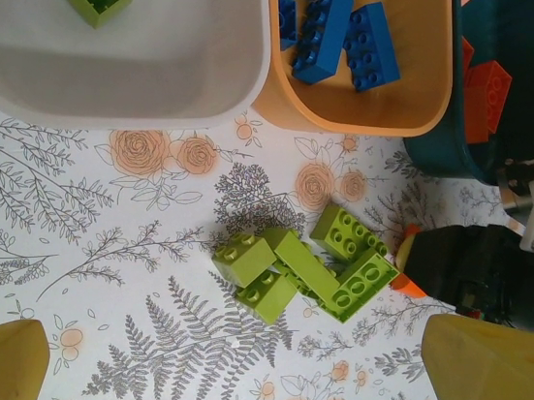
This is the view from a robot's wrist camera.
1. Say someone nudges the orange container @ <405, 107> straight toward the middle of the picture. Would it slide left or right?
left
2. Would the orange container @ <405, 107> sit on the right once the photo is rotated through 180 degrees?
no
